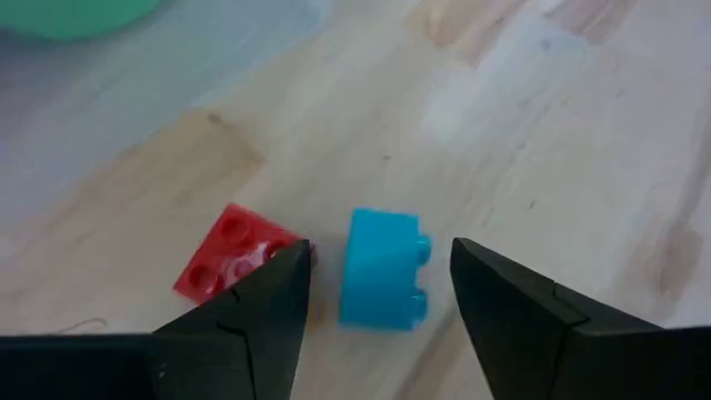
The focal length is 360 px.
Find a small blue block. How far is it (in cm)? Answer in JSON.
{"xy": [383, 300], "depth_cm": 9.5}
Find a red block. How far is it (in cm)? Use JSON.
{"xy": [242, 242], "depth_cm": 11.0}
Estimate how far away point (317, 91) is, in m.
0.154
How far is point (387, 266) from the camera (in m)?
0.098
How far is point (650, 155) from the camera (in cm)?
15.1
